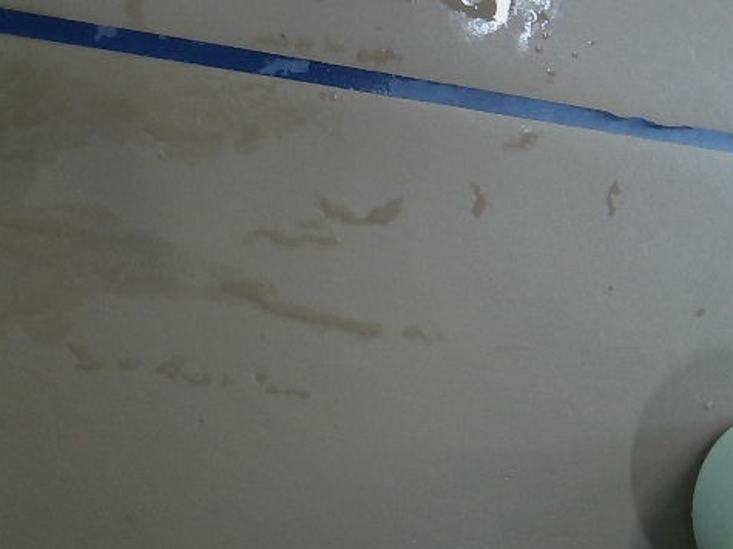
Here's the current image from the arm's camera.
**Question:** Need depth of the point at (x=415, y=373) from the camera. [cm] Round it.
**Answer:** ~32 centimeters

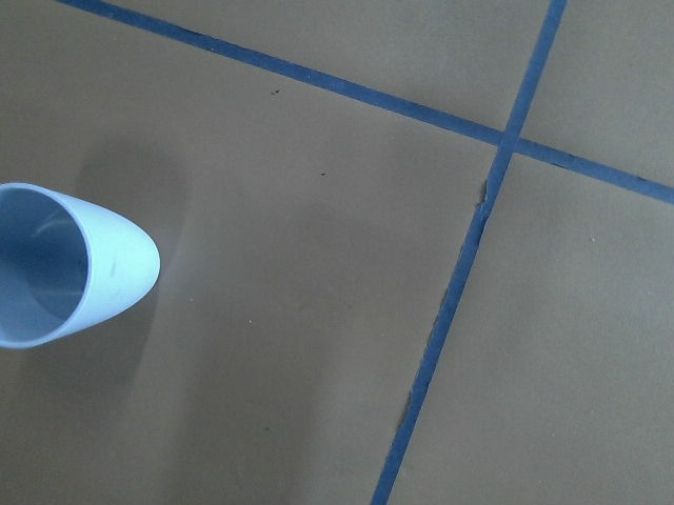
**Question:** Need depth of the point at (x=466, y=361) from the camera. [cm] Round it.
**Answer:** ~32 centimeters

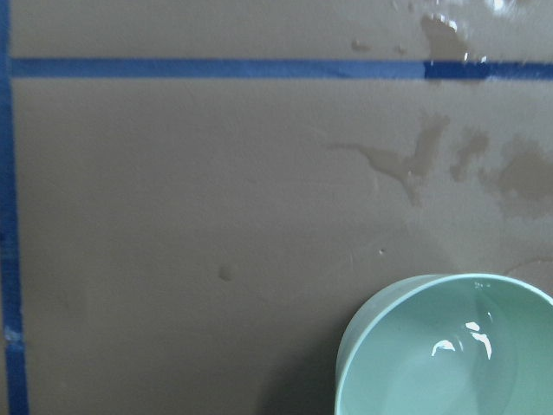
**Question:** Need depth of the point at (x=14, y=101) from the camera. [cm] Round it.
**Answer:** ~19 centimeters

